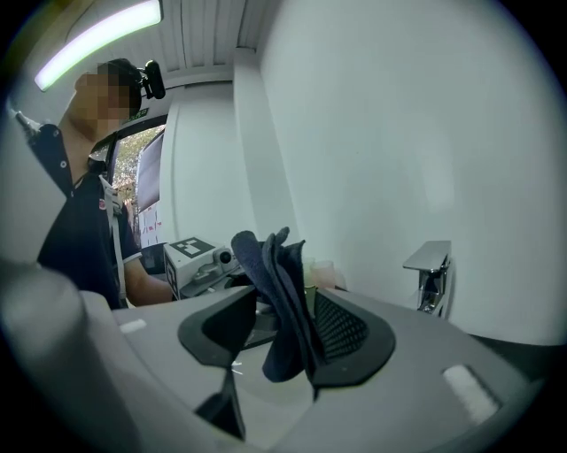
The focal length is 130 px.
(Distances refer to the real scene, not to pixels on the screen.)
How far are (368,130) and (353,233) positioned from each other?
255 mm

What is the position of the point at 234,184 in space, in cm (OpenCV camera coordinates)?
(-35.5, -26.9, 88.6)

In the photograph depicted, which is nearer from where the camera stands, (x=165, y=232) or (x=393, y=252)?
(x=393, y=252)

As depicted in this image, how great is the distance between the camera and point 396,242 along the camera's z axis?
228 millimetres

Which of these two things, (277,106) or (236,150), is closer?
(277,106)

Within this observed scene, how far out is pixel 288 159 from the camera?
0.608m

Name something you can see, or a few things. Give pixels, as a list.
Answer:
- cloth [280,301]
- faucet [431,272]

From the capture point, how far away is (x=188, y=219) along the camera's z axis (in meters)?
0.781

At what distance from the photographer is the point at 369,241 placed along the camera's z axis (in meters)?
0.293

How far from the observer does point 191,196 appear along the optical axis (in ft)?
2.627

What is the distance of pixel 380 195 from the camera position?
24.9 centimetres

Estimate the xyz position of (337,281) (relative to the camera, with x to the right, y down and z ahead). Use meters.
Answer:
(0.182, 0.203, 0.418)

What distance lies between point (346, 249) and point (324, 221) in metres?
0.123

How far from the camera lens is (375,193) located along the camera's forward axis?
10.21 inches

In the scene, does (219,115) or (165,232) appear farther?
(219,115)

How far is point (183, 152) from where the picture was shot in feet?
2.632

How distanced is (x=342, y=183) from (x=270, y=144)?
49.7cm

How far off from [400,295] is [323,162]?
0.416 meters
